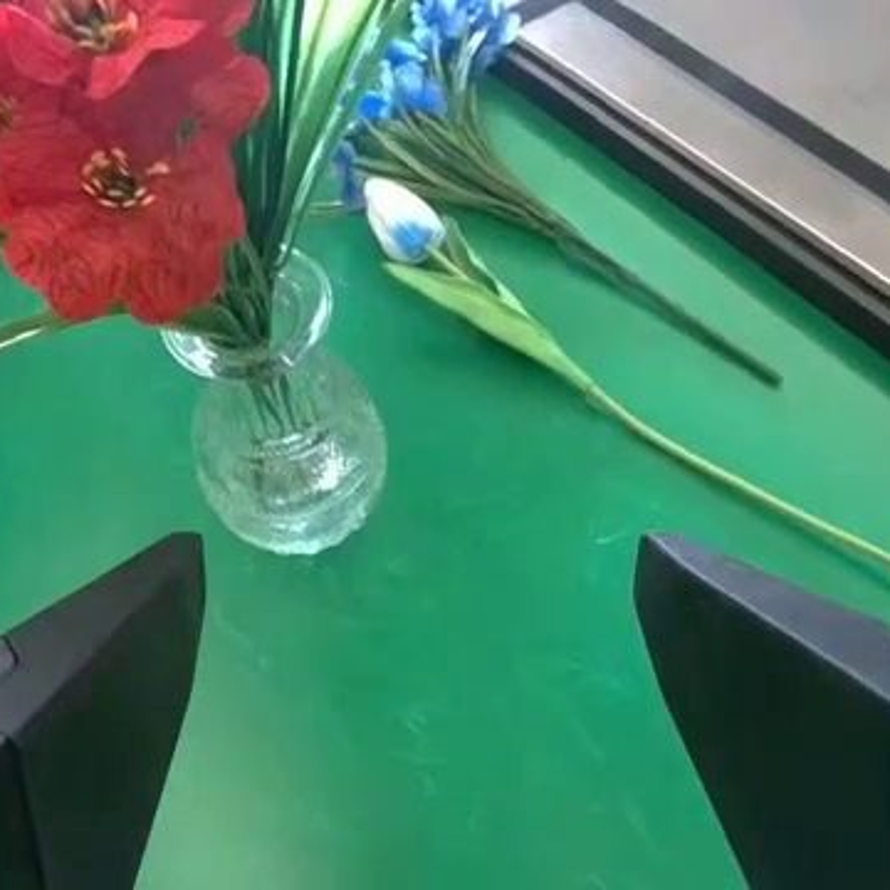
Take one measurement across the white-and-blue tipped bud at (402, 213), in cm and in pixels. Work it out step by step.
True size ≈ 2.9 cm
Opposite edges: (377, 239), (419, 197)
Size in pixels = √((419 - 377)² + (239 - 197)²) = 59 px
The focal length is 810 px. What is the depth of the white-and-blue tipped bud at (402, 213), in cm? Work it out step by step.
Depth = focal length · true size / size in pixels = 810 · 2.9 / 59 = 39.8 cm
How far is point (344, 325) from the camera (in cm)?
39.9
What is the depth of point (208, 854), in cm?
28.5
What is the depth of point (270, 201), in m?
0.185
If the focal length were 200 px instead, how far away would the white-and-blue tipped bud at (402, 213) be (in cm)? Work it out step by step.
Depth = focal length · true size / size in pixels = 200 · 2.9 / 59 = 9.8 cm
